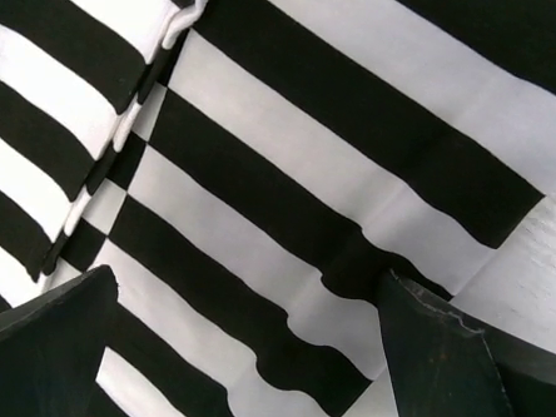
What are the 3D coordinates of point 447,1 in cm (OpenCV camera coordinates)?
(4.4, -5.3, 12.9)

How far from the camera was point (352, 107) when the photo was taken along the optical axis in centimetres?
14.2

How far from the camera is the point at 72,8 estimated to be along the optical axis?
0.16 meters

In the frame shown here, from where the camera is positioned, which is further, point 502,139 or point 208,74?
point 208,74

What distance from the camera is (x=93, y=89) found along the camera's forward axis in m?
0.16

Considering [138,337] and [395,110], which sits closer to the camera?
[395,110]

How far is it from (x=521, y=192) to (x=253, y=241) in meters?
0.08

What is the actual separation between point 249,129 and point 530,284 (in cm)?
9.4

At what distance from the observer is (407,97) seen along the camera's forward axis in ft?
0.45

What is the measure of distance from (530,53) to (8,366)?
0.449 feet

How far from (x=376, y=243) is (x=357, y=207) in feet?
0.04

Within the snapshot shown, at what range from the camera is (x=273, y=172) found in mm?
152

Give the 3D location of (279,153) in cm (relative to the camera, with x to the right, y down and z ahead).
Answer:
(0.0, -1.7, 15.1)

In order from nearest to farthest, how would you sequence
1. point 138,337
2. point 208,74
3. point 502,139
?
point 502,139 → point 208,74 → point 138,337

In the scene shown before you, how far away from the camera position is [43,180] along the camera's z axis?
180 millimetres

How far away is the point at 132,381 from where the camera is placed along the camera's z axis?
182mm

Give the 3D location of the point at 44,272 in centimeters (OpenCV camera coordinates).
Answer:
(-9.1, 2.5, 18.6)

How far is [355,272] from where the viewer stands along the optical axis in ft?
0.49

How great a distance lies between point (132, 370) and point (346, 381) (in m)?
0.08

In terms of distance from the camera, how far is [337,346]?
15.6 centimetres

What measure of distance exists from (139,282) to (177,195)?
0.119ft

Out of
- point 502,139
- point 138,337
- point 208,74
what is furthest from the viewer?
point 138,337

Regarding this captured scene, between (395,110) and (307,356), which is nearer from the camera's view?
(395,110)
